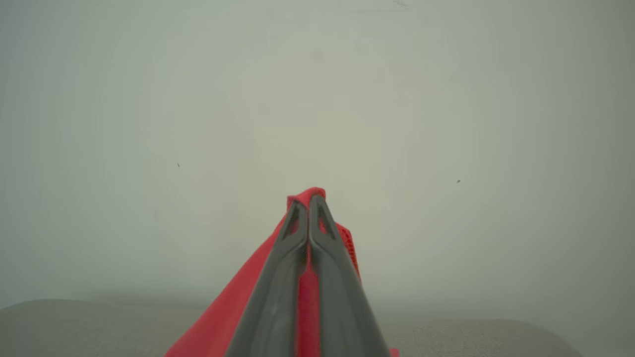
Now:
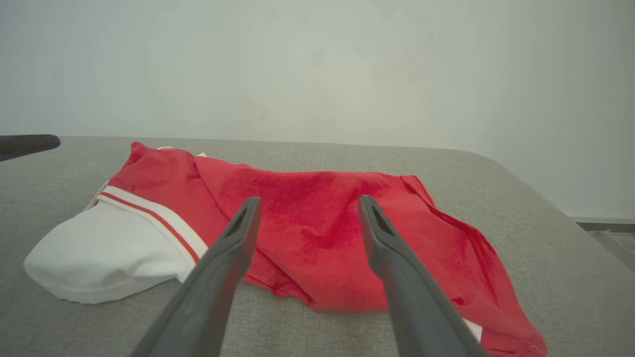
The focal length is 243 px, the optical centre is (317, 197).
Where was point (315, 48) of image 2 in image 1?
[333, 200]
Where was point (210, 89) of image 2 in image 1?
[224, 240]
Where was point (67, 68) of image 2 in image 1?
[86, 221]
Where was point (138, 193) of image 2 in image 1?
out of view
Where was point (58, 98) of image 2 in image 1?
[75, 247]
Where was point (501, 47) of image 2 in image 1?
[546, 185]
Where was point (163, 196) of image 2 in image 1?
out of view
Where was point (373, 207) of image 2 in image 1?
moved
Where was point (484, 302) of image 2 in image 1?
out of view
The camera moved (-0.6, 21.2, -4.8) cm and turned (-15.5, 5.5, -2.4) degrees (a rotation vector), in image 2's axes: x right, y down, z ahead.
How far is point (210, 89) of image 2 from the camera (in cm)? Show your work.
In image 1: (224, 240)
Lens distortion: small
Without the rotation = (224, 240) rotated by (15.5, -5.5, 2.4) degrees = (197, 170)
Shift in y = 170 - 89 = 81 px
Pixels from centre = 170 - 197 = -27 px
Depth = (focal length * move down - pixels from centre * move ahead) / shift = (243 * 21.2 - (-27) * (-4.8)) / 81 = (5151.6 - 129.6) / 81 = 5022 / 81 = 62.0 cm
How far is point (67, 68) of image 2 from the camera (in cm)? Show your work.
In image 1: (86, 221)
Lens distortion: too large to triangulate
Depth by eye ~ 58.0 cm
